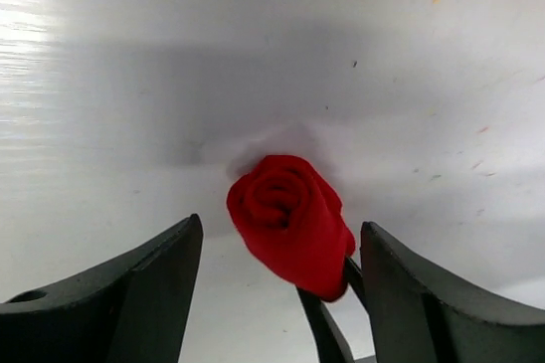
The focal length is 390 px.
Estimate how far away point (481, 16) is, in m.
0.182
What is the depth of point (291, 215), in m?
0.168
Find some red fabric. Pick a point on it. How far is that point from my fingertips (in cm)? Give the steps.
Where the fingertips would meet: pixel (280, 227), depth: about 14.9 cm
Red fabric: pixel (284, 211), depth: about 16.9 cm
Ahead = object depth - fingertip depth = 16.9 - 14.9 = 2.0 cm
Right of the fingertips: about 0.1 cm
Down from the fingertips: about -0.5 cm
Distance = sqrt(ahead^2 + right^2 + down^2) = sqrt(2.0^2 + 0.1^2 + (-0.5)^2) = 2.1 cm
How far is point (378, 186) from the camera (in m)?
0.230
